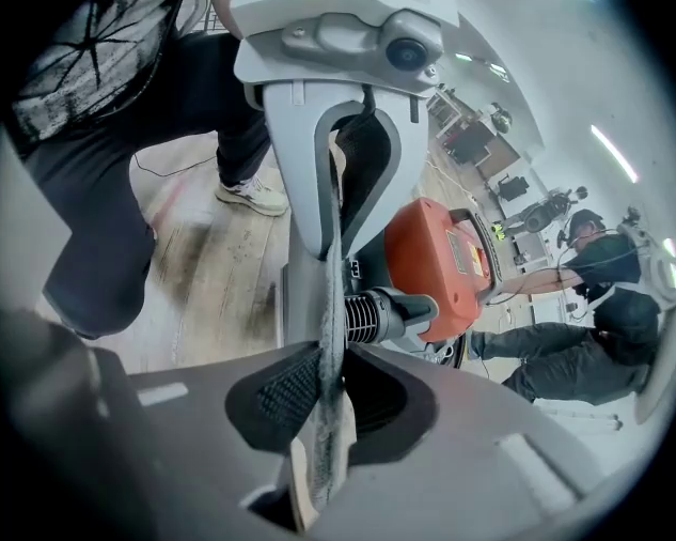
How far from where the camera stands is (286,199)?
23.01 inches

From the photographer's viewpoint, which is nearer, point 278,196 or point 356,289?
point 356,289

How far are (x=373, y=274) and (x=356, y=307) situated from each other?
81 millimetres

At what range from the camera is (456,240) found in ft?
0.692

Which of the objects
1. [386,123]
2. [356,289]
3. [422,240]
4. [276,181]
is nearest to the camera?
[386,123]

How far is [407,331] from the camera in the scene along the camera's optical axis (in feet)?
0.592

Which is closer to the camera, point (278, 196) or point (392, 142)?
point (392, 142)

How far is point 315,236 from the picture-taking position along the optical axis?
0.319ft

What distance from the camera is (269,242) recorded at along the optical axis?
553 mm

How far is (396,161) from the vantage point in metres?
0.082

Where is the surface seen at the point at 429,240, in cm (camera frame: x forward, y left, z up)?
(17.0, -10.7, 3.5)

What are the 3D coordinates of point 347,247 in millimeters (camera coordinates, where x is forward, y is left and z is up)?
(108, -7, 16)

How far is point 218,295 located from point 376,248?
48.5 cm

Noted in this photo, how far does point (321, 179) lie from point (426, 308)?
144 millimetres

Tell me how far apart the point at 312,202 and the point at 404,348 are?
9.46 inches

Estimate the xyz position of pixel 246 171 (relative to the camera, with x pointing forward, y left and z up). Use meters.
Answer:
(0.394, 0.275, 0.293)

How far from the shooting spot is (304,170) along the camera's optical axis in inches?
3.04

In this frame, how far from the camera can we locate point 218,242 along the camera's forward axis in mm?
471

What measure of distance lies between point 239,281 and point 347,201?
1.620 feet

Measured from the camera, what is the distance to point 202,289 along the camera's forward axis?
1.354ft

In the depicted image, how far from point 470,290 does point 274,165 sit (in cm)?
86.5

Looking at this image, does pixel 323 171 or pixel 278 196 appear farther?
pixel 278 196

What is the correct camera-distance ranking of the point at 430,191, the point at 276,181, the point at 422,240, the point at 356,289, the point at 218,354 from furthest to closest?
the point at 430,191, the point at 276,181, the point at 218,354, the point at 356,289, the point at 422,240
